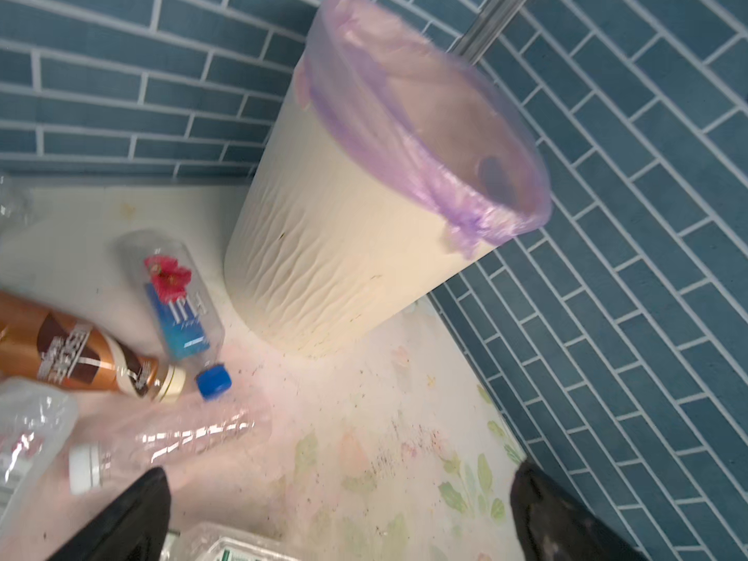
Which has fewer pixel columns between it and the image's left edge: the blue-capped bottle at x=182, y=309 or the brown bottle at x=59, y=348? -> the brown bottle
Sorting the blue-capped bottle at x=182, y=309 and the brown bottle at x=59, y=348 by pixel x in descending order, which comes first, the brown bottle at x=59, y=348 or the blue-capped bottle at x=182, y=309? -> the blue-capped bottle
